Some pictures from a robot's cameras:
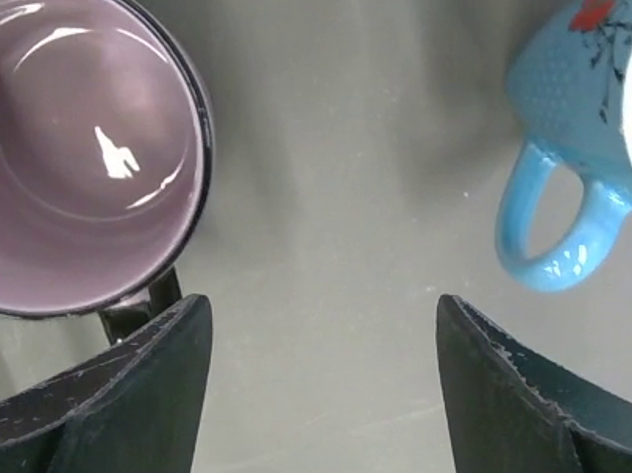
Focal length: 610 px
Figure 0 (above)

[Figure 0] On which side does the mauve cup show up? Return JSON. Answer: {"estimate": "left"}
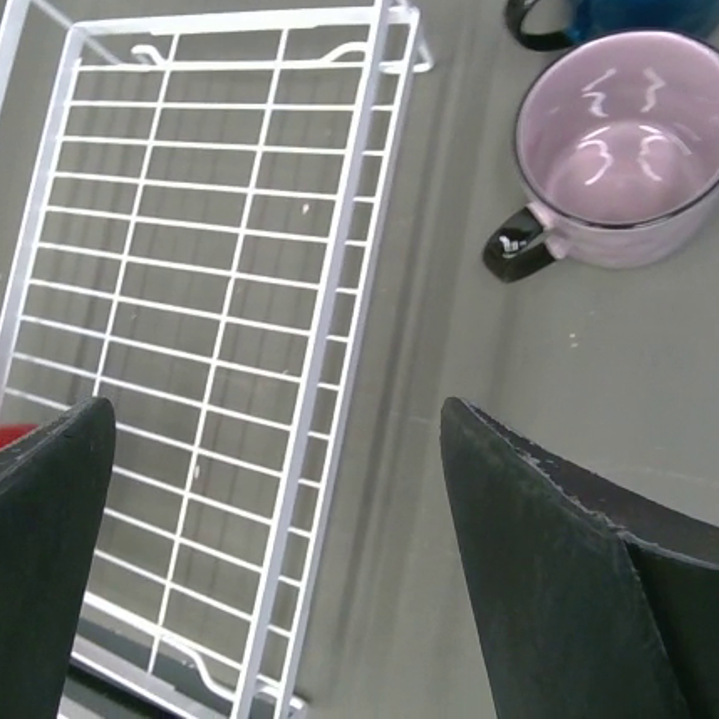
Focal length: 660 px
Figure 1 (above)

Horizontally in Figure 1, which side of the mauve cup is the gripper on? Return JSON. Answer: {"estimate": "left"}
